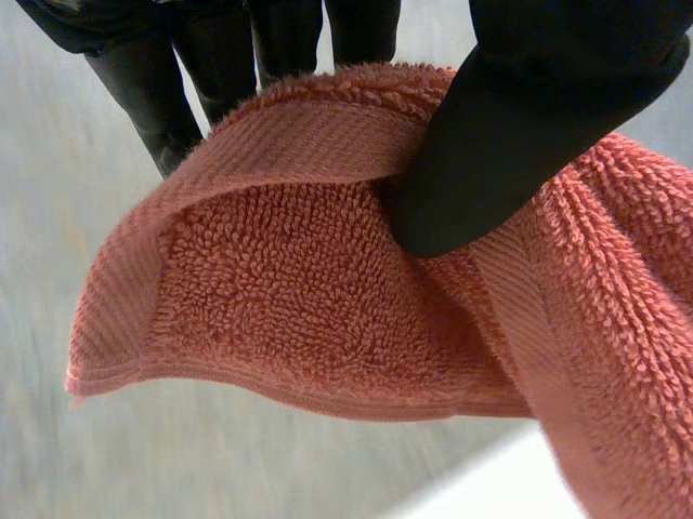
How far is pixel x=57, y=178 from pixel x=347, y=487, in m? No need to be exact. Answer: 0.65 meters.
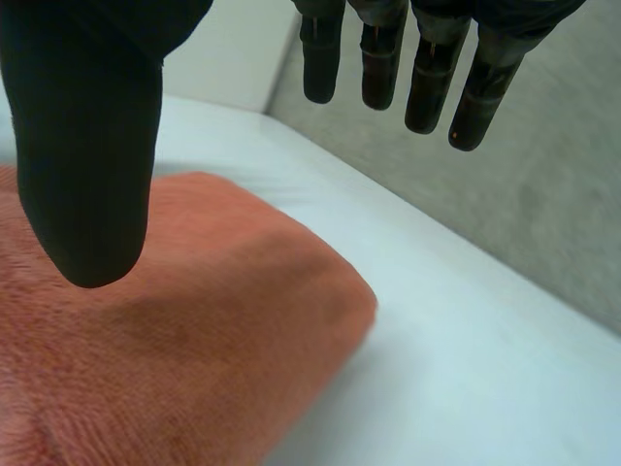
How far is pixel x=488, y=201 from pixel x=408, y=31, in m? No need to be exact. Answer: 0.34 meters.
